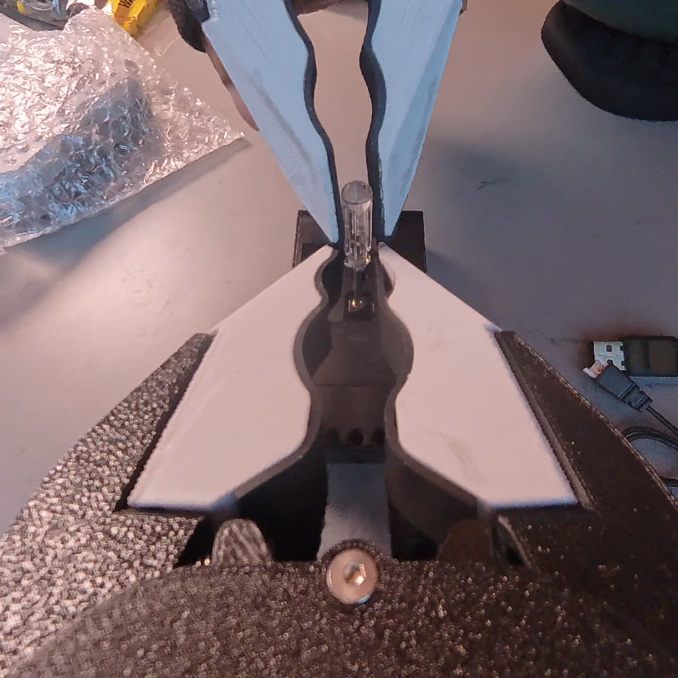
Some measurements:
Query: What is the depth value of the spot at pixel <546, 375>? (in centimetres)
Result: ~8.4 centimetres
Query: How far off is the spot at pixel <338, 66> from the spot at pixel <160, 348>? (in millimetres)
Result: ~212 millimetres
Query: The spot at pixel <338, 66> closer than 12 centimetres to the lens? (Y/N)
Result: N
